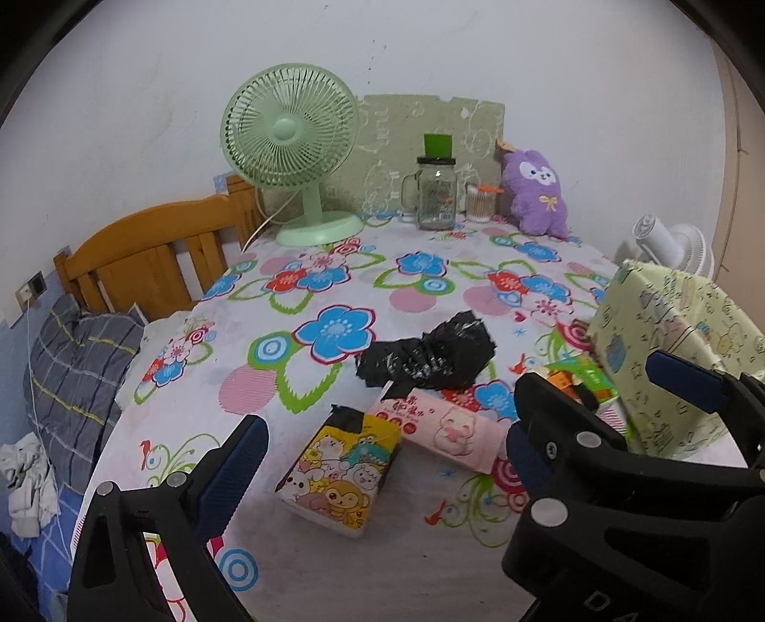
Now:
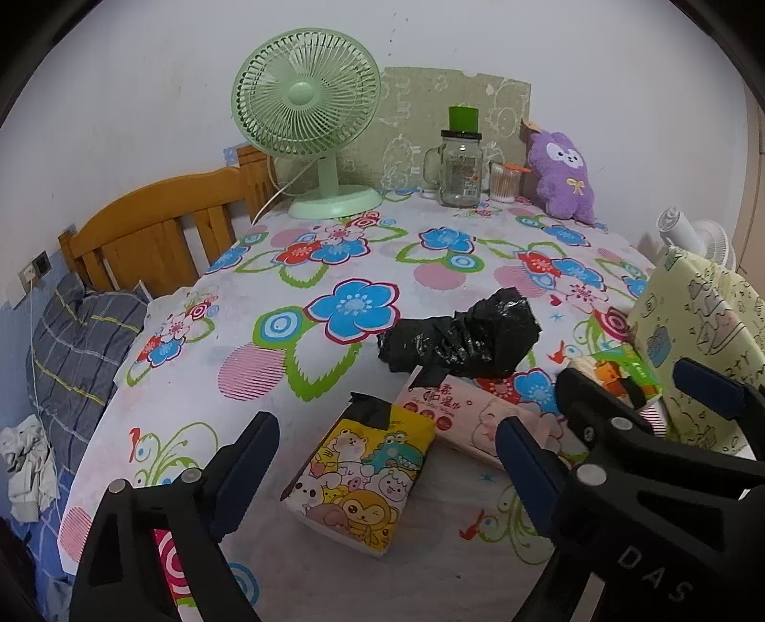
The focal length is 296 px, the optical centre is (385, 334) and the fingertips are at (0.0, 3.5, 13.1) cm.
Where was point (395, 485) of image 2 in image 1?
[366, 477]
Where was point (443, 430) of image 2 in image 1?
[408, 434]
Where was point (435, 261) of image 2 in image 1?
[409, 286]
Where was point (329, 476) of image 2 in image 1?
[314, 471]
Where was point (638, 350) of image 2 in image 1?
[598, 357]
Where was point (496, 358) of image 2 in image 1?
[455, 372]
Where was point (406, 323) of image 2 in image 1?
[379, 345]
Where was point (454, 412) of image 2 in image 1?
[418, 419]
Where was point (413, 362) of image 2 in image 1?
[385, 378]
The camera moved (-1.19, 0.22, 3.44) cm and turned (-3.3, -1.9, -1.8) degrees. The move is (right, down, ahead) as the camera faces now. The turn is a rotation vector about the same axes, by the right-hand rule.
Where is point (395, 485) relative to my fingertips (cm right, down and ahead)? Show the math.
In image 1: (366, 477)
Lens distortion: small
Corrected for the turn = (366, 477) rotated by (3.3, 1.9, 1.8) degrees = (372, 456)
Parallax in y = 456 - 485 = -29 px
Pixels from centre = 456 - 334 = 122 px
Depth = (focal length * move down - pixels from centre * move ahead) / parallax = (296 * 0.22 - 122 * 3.44) / (-29) = (65.12 - 419.68) / (-29) = -354.56 / (-29) = 12.2 cm
Right of the camera ≈ 0.4 cm
Down from the camera ≈ 6.9 cm
From the fingertips = (right, down, depth) - fingertips = (0.4, 6.9, 12.2) - (0.0, 3.5, 13.1) = (0.4, 3.4, -0.9) cm
Between the fingers? no
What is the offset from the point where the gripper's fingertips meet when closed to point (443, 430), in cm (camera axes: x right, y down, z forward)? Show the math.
In image 1: (408, 434)
Lens distortion: small
Corrected for the turn = (408, 434) rotated by (3.3, 1.9, 1.8) degrees = (415, 416)
Parallax in x = 415 - 443 = -28 px
Pixels from centre = 415 - 385 = 30 px
Depth = (focal length * move right - pixels from centre * move ahead) / parallax = (296 * (-1.19) - 30 * 3.44) / (-28) = (-352.24 - 103.2) / (-28) = -455.44 / (-28) = 16.3 cm
Right of the camera ≈ 3.3 cm
Down from the camera ≈ 5.5 cm
From the fingertips = (right, down, depth) - fingertips = (3.3, 5.5, 16.3) - (0.0, 3.5, 13.1) = (3.3, 2.0, 3.2) cm
Between the fingers? no
